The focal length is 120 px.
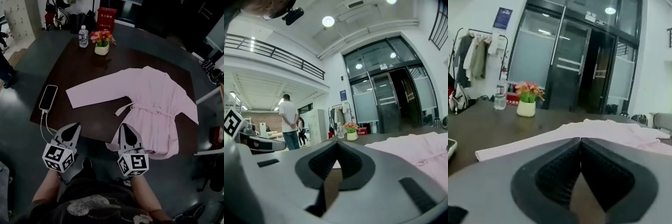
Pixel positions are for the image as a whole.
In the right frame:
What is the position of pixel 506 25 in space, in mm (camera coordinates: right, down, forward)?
(-1135, -1636, 1917)

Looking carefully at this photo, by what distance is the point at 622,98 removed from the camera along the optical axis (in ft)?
11.23

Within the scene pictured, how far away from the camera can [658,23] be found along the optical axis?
98.47 inches

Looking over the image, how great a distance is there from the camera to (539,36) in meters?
2.41

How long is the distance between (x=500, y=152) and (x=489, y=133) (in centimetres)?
12.7

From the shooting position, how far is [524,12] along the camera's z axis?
2137 mm

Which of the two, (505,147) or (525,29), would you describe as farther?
(525,29)

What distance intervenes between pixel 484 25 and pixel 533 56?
123.2 cm

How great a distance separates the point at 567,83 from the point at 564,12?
1752 millimetres

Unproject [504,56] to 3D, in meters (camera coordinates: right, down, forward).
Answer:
(-1.013, -0.925, 1.936)

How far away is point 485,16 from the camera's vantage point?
1.76 m

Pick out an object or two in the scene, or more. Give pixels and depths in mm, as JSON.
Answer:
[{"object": "robe", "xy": [591, 131], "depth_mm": 626}]

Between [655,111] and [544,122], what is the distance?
4393 mm

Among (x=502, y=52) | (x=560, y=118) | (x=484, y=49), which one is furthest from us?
(x=502, y=52)

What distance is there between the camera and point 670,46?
272.4 centimetres

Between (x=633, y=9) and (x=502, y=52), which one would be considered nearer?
(x=502, y=52)

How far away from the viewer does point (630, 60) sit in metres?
3.13

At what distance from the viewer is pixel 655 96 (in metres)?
3.31
